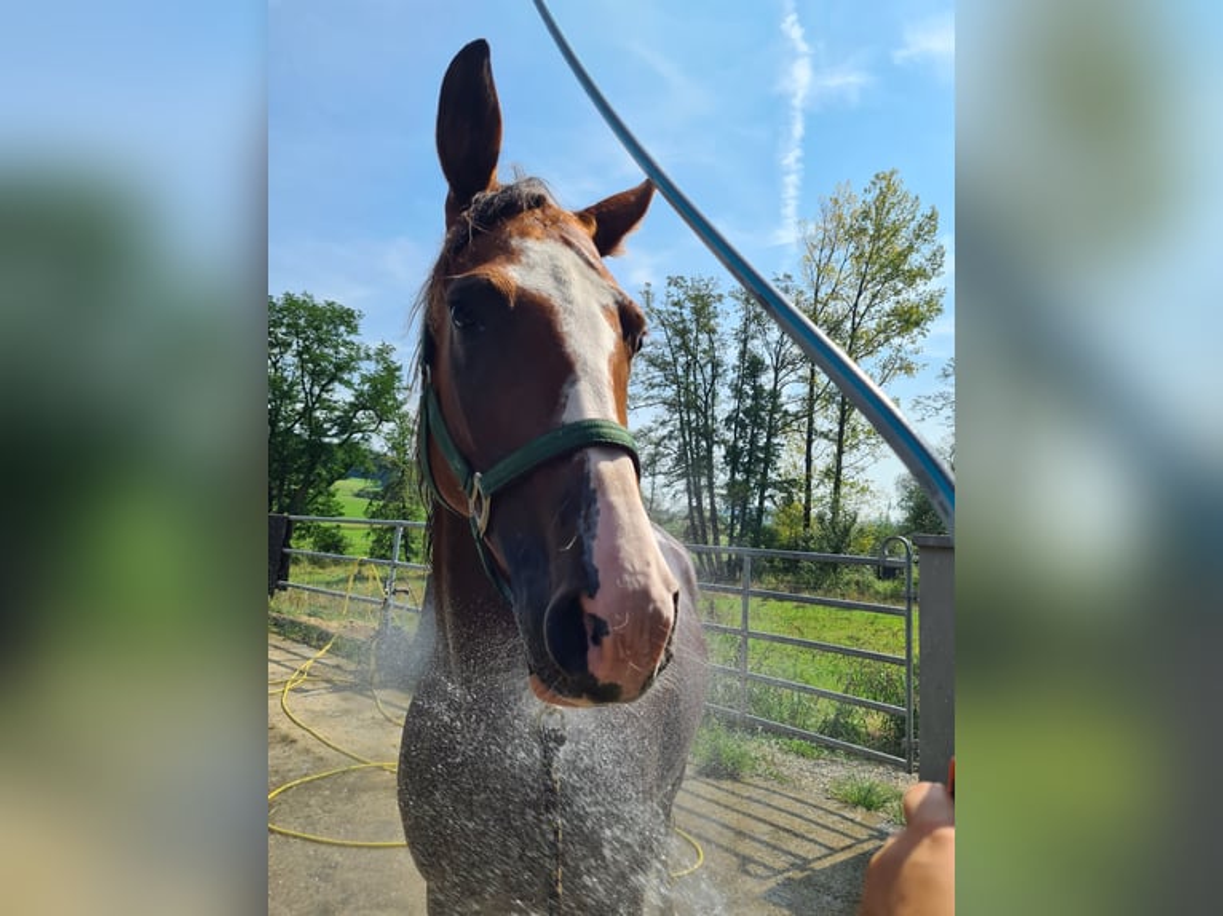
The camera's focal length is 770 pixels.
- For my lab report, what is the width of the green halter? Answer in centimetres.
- 23.0 centimeters
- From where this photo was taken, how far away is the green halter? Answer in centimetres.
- 82.5 centimeters
